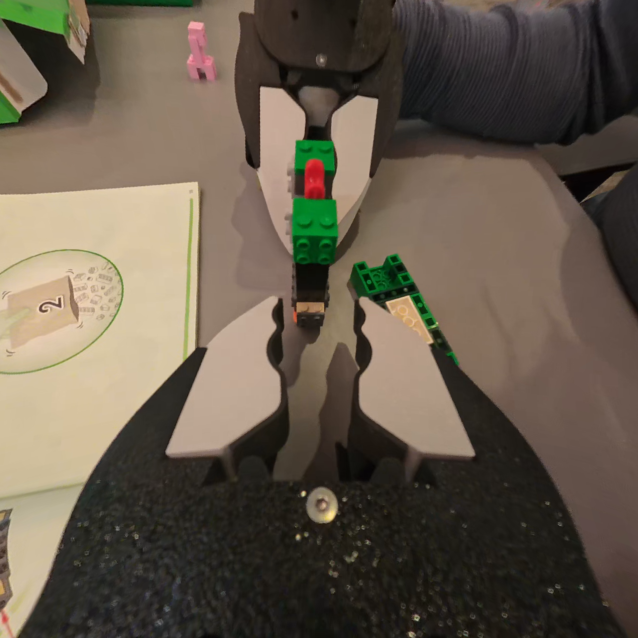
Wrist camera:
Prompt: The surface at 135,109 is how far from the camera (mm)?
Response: It's 251 mm away.

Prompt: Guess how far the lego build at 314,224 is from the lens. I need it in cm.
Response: Roughly 9.3 cm from the viewpoint.

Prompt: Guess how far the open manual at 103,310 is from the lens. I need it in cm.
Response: Depth: 16.3 cm.

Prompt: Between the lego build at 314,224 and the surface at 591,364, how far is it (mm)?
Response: Straight line: 203 mm.

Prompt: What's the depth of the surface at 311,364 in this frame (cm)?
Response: Roughly 16.0 cm.

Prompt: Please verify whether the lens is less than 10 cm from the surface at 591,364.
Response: nope

